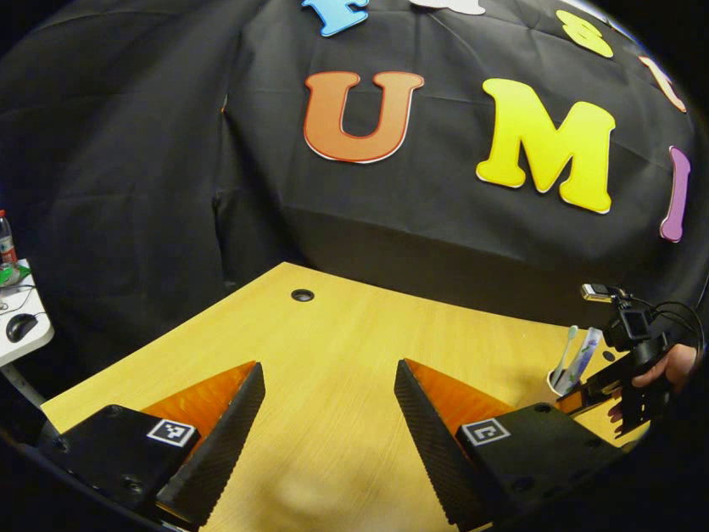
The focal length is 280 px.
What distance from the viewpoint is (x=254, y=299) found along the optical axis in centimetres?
51.6

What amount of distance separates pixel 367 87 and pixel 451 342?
668 mm

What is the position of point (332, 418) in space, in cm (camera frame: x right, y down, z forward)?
(-2.4, 22.1, 29.0)

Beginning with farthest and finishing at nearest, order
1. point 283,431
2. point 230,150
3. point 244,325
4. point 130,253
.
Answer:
point 230,150 → point 130,253 → point 244,325 → point 283,431

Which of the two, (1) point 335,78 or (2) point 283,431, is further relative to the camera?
(1) point 335,78

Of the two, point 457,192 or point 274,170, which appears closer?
point 457,192

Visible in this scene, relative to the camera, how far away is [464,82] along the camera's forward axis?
1.432 ft

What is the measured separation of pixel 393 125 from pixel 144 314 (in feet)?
2.748

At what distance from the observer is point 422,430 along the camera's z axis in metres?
0.094

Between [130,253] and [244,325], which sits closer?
[244,325]

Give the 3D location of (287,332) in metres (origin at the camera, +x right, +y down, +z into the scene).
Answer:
(-0.114, 0.131, 0.442)

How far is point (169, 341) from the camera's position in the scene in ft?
1.120

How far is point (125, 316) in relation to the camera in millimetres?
501

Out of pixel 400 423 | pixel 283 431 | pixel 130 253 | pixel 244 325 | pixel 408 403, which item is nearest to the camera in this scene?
pixel 408 403

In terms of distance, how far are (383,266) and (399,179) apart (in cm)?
23.3

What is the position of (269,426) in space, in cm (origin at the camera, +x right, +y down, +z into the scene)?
(-9.9, 22.3, 25.9)

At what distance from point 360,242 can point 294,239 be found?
0.178 meters

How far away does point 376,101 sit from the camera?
520mm

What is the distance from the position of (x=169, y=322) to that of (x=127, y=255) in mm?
259

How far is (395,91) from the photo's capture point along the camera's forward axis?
0.498 metres

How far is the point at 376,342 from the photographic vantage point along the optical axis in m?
0.452

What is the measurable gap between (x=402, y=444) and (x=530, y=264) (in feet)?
1.594

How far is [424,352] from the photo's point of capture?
436 millimetres
